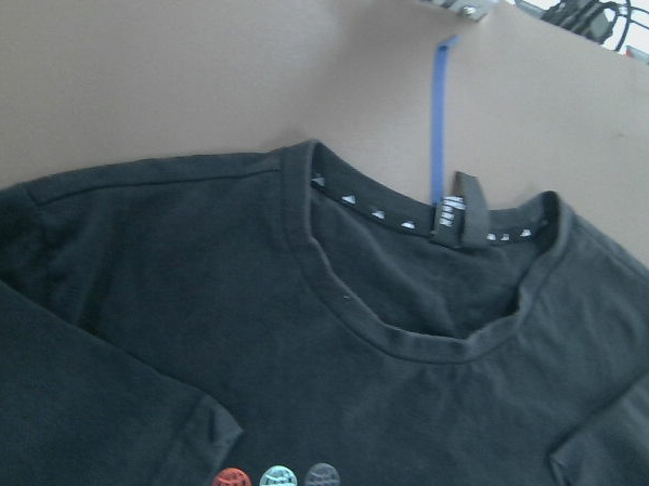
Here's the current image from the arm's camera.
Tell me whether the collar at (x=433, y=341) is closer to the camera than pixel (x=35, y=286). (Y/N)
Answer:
N
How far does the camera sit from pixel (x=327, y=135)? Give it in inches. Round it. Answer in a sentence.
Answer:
From the lens, pixel (x=327, y=135) is about 12 in away.
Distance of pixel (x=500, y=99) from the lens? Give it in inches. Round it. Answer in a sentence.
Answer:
From the viewpoint of this photo, pixel (x=500, y=99) is 14 in away.
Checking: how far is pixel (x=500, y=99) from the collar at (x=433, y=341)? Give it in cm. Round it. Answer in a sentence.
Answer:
Pixel (x=500, y=99) and the collar at (x=433, y=341) are 19 cm apart.
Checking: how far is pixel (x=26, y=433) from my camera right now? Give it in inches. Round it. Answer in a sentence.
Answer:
Measured from the camera, pixel (x=26, y=433) is 8 in away.
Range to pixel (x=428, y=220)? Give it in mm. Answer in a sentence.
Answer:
In camera coordinates, pixel (x=428, y=220) has a depth of 310 mm.
